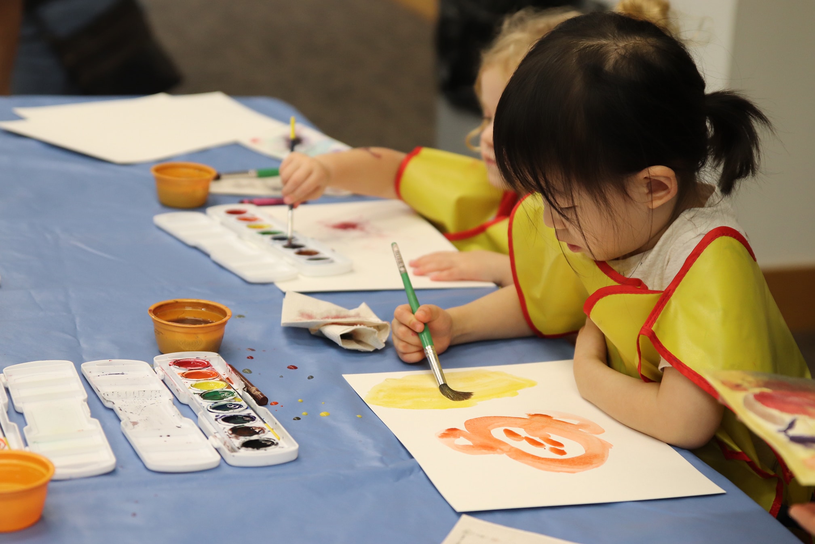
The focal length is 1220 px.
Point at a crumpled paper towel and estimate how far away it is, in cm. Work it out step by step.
Location: (336, 322)
Opposite edges: (283, 306), (387, 338)
Size in pixels = √((387 − 283)² + (338 − 306)²) = 109 px
Physical size ≈ 10.2 cm
Distance = focal length × physical size / size in pixels = 1220 × 10.2 / 109 = 114.2 cm
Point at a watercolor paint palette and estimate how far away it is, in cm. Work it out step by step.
Location: (226, 410)
Opposite edges: (168, 353), (282, 462)
Size in pixels = √((282 − 168)² + (462 − 353)²) = 158 px
Physical size ≈ 12.6 cm
Distance = focal length × physical size / size in pixels = 1220 × 12.6 / 158 = 97.3 cm
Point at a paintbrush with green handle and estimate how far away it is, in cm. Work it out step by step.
Location: (426, 336)
Opposite edges: (390, 245), (452, 400)
Size in pixels = √((452 − 390)² + (400 − 245)²) = 167 px
Physical size ≈ 15.0 cm
Distance = focal length × physical size / size in pixels = 1220 × 15.0 / 167 = 109.6 cm
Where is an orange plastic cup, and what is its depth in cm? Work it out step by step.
Location: (189, 324)
Opposite edges: (153, 324), (226, 324)
Size in pixels = 226 − 153 = 73 px
Physical size ≈ 6.4 cm
Distance = focal length × physical size / size in pixels = 1220 × 6.4 / 73 = 107.0 cm
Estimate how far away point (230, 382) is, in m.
1.025
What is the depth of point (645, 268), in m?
1.087
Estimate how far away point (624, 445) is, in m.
1.000
